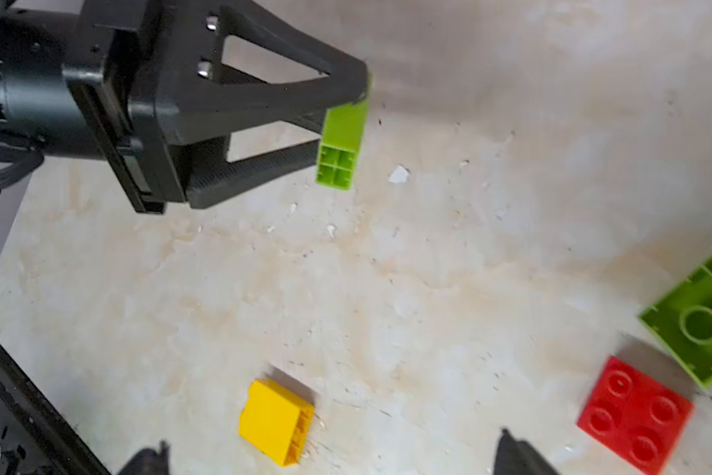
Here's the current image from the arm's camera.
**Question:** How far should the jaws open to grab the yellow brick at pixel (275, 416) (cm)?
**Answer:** 4.2

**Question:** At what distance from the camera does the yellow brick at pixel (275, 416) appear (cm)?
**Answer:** 29.7

